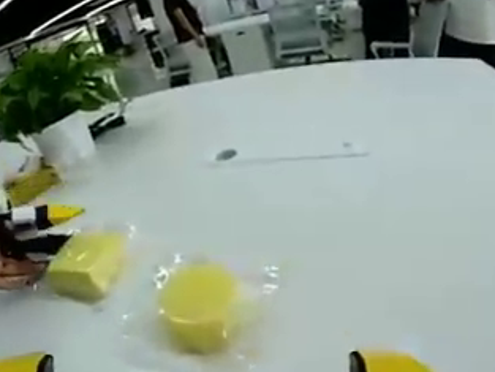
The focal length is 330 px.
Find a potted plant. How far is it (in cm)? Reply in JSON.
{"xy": [60, 83], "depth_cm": 70.5}
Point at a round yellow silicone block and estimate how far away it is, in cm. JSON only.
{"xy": [196, 299], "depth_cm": 29.4}
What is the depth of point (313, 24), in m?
2.675
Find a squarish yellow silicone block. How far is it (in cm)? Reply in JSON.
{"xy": [84, 271], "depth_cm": 37.4}
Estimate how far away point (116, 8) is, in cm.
498.7
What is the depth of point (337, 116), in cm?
59.9
